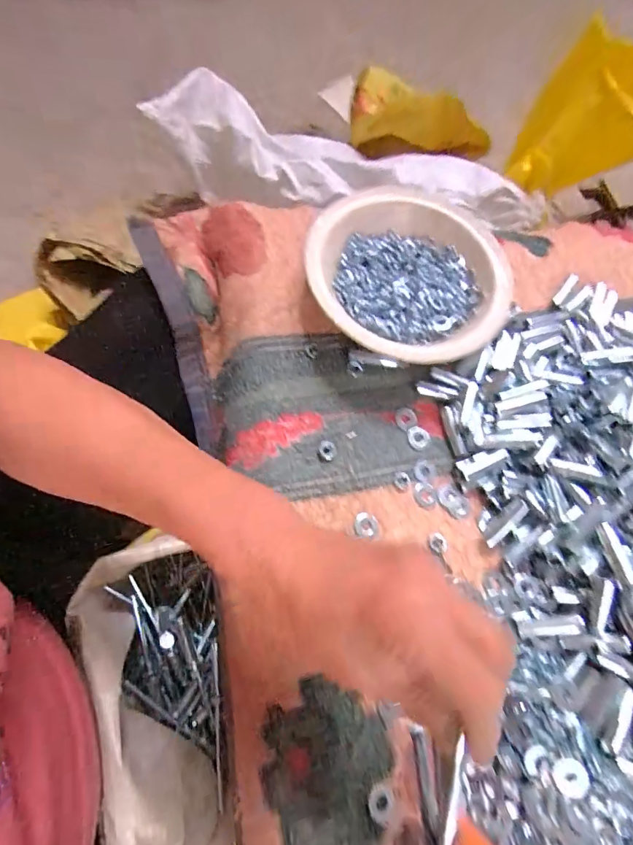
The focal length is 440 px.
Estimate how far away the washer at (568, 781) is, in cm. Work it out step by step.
Edges: (571, 757), (570, 799)
Real size ≈ 2.5 cm
Apparent size = sqrt((571 - 570)^2 + (799 - 757)^2) = 42 px
Depth = focal length * real size / apparent size = 440 * 2.5 / 42 = 26.2 cm
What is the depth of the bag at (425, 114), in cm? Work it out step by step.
Edges: (349, 138), (490, 140)
Real size ≈ 31.6 cm
Apparent size = sqrt((490 - 349)^2 + (140 - 138)^2) = 141 px
Depth = focal length * real size / apparent size = 440 * 31.6 / 141 = 98.6 cm
